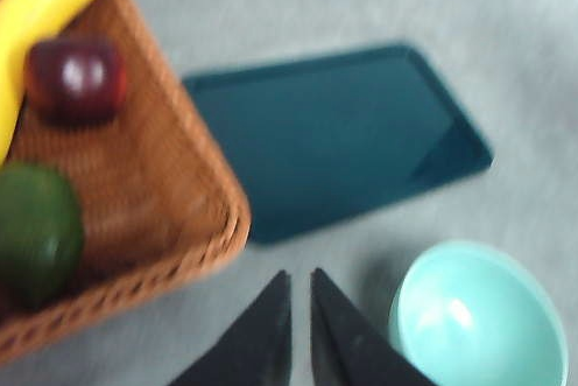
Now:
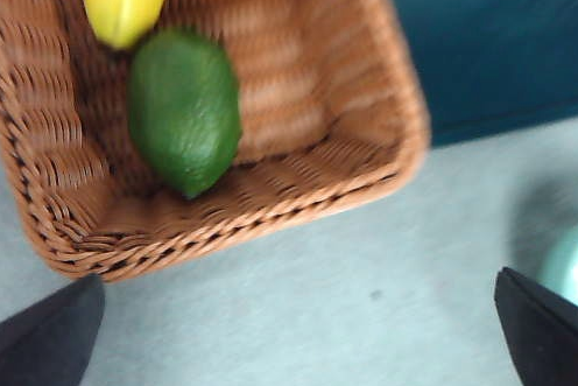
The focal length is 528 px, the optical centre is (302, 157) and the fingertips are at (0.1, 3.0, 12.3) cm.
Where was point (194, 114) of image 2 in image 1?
[34, 219]
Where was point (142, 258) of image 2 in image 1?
out of view
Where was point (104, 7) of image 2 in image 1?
out of view
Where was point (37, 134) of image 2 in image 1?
out of view
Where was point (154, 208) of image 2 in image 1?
out of view
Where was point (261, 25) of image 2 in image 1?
[103, 164]
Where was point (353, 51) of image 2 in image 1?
[182, 165]
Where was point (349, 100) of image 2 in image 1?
[187, 207]
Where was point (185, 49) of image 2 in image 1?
[26, 172]
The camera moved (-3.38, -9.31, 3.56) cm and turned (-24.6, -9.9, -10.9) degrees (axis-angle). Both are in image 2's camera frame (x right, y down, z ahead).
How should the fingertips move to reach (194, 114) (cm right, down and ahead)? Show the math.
In image 1: (34, 219)
Lens distortion: small
Corrected for the turn = (34, 219) rotated by (24.6, 9.9, 10.9) degrees = (144, -53)
Shift in y = -53 − 114 = -167 px
Pixels from centre = -53 − 157 = -210 px
Depth = (focal length × move down − pixels from centre × move ahead) / shift = (528 × (-9.31) − (-210) × 3.56) / (-167) = (-4915.68 − (-747.6)) / (-167) = -4168.08 / (-167) = 25.0 cm
Right of the camera = (x − centre x) × depth / focal length = (194 − 302) × 25.0 / 528 = -5.1 cm
Down from the camera = (y − centre y) × depth / focal length = (114 − 157) × 25.0 / 528 = -2.0 cm
From the fingertips = (right, down, depth) − fingertips = (-5.1, -2.0, 25.0) − (0.1, 3.0, 12.3) = (-5.2, -5.0, 12.7) cm
Between the fingers? no
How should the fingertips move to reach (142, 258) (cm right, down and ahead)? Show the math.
In image 1: out of view, so can't triangulate
Estimated depth ≈ 24.1 cm
Right of the camera = (x − centre x) × depth / focal length = (142 − 302) × 24.1 / 528 = -7.3 cm
Down from the camera = (y − centre y) × depth / focal length = (258 − 157) × 24.1 / 528 = 4.6 cm
From the fingertips = (right, down, depth) − fingertips = (-7.3, 4.6, 24.1) − (0.1, 3.0, 12.3) = (-7.4, 1.6, 11.8) cm
Between the fingers? no
